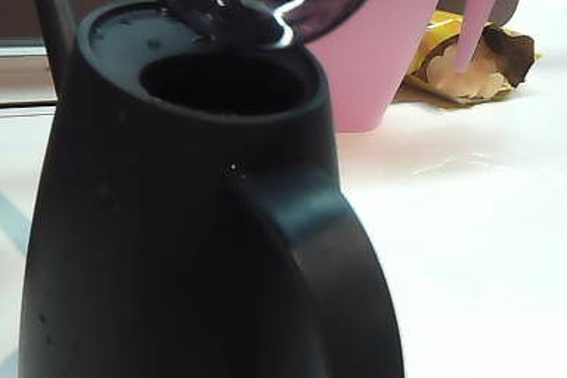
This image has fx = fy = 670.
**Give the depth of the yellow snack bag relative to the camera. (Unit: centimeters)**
76.2

